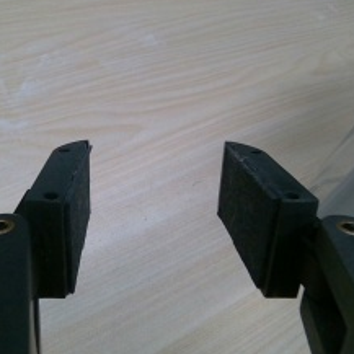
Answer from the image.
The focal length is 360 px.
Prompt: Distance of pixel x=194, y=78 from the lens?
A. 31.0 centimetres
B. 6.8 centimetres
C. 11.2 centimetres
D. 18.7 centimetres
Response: A

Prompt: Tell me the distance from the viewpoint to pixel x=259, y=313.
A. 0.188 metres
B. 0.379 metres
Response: A

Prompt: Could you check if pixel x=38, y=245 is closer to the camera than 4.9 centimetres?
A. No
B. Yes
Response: A

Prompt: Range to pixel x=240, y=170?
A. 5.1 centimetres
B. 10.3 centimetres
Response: B

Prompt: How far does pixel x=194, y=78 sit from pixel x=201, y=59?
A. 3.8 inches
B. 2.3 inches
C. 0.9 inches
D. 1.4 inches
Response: D

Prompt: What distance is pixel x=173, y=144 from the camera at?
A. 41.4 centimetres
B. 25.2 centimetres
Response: B

